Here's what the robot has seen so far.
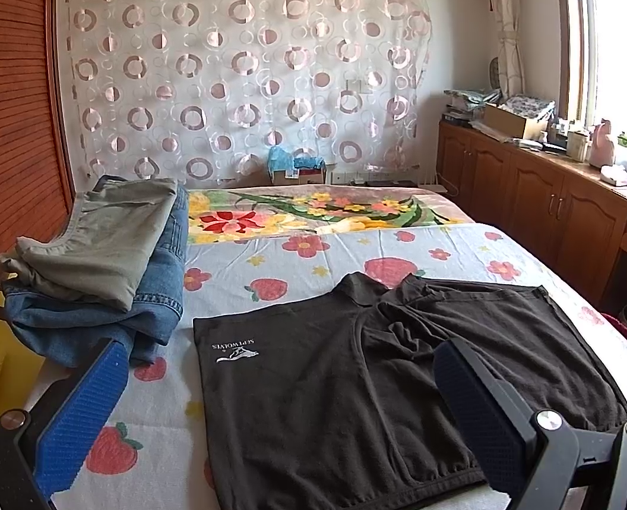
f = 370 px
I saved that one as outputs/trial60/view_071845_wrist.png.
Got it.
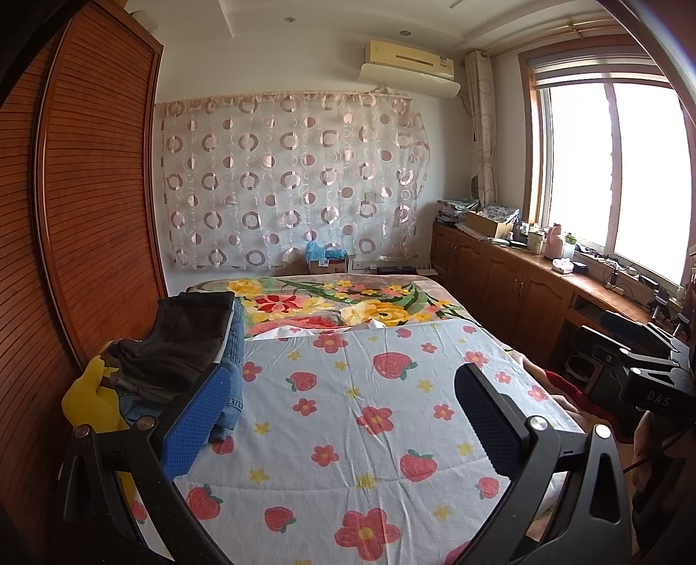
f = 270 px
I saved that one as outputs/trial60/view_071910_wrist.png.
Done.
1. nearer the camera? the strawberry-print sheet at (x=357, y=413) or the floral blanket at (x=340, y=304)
the strawberry-print sheet
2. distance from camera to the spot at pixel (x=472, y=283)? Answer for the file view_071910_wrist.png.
173 cm
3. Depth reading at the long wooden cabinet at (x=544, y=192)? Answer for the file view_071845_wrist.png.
137 cm
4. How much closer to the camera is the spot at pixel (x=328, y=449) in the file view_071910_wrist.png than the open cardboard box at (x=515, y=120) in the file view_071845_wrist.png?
123 cm
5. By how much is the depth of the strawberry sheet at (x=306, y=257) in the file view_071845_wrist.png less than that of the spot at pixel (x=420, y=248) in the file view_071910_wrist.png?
171 cm
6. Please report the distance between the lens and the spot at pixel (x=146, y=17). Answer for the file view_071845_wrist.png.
152 cm
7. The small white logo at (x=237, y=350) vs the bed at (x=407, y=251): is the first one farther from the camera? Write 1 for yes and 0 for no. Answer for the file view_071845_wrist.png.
0
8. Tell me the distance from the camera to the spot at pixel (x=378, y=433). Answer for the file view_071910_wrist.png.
32 cm
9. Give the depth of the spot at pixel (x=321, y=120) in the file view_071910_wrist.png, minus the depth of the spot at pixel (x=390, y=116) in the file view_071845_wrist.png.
-34 cm
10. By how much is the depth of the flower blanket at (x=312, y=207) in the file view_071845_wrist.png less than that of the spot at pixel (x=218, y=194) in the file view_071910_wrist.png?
44 cm
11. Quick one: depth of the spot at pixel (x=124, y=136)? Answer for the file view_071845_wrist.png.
180 cm
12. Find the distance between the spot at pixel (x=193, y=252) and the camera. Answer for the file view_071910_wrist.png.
189 cm
